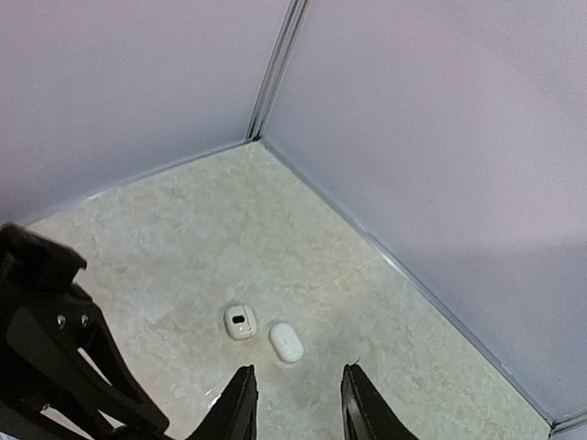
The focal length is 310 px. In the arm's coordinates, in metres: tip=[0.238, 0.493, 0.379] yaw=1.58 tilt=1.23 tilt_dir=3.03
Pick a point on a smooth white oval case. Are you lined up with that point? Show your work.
Smooth white oval case: pixel (287, 343)
Going straight down, the gripper lands at: (214, 439)
Gap right in the picture ≈ 0.096 m
Gap up in the picture ≈ 0.155 m
Picture right, in the arm's axes = (cos(yaw), sin(yaw)) = (cos(1.58), sin(1.58)) = (-0.009, 1.000)
Picture up, in the arm's axes = (-sin(yaw), cos(yaw)) = (-1.000, -0.009)
Move = gap right × picture right + gap up × picture up = 0.096 × (-0.009, 1.000) + 0.155 × (-1.000, -0.009) = (-0.156, 0.095) m
New position = tip + move = (0.238, 0.493) + (-0.156, 0.095) = (0.082, 0.588) m
Distance to move = √((-0.156)² + 0.095²) = 0.183 m
Lined up (within 0.02 m)? 0.183 ≥ 0.02, so no
